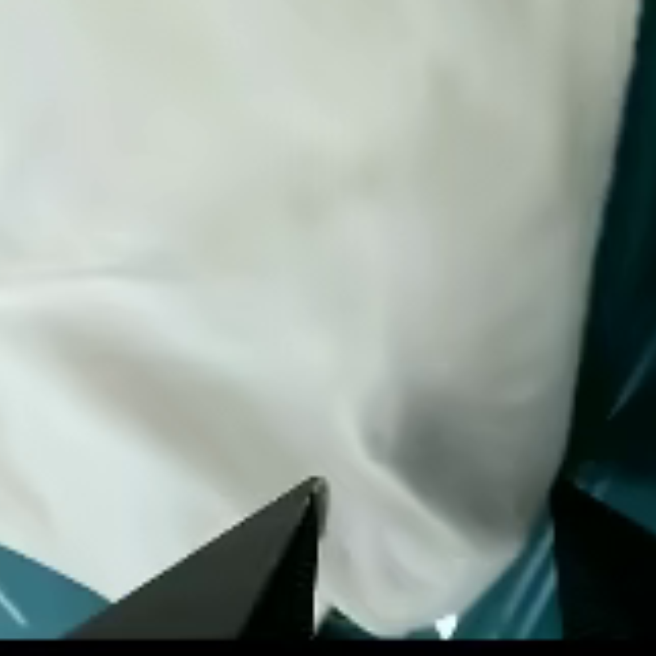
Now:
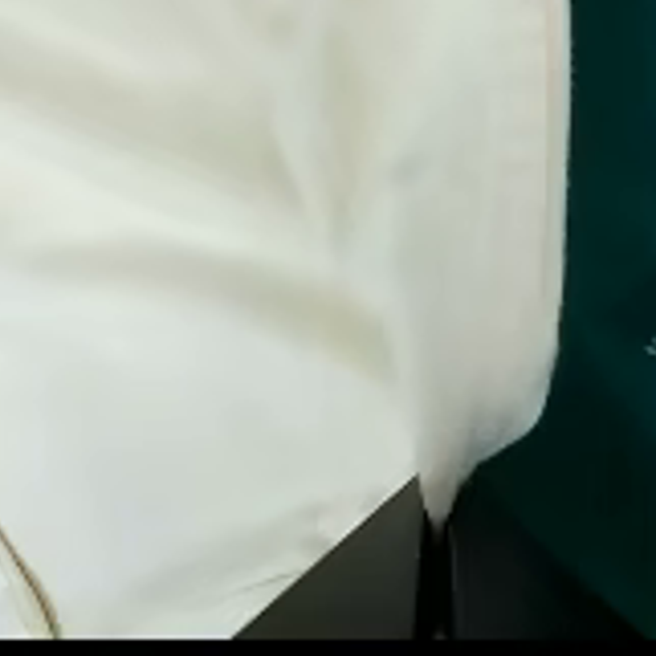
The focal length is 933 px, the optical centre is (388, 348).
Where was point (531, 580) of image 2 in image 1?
on the gripper
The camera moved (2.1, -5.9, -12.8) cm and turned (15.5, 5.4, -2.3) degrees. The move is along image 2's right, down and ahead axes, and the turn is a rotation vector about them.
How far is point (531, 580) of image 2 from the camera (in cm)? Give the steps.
Match in image 1: it moves with the camera, so can't triangulate
Depth by eye ≈ 14.1 cm
